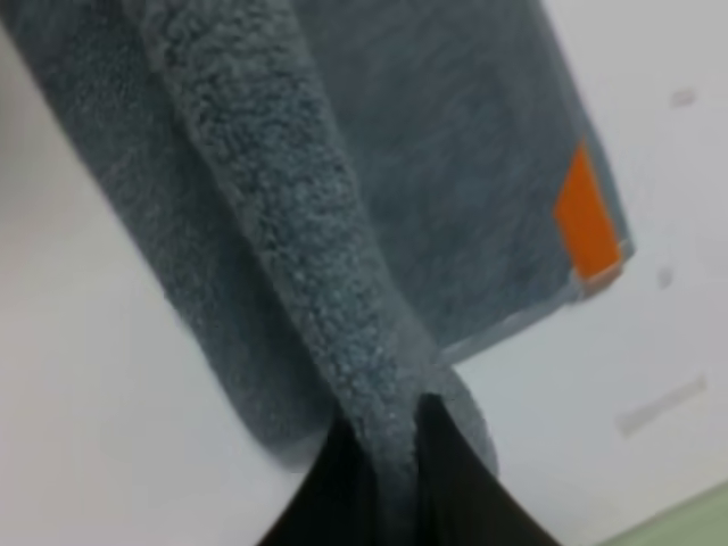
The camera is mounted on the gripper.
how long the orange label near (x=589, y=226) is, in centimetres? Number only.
4.2
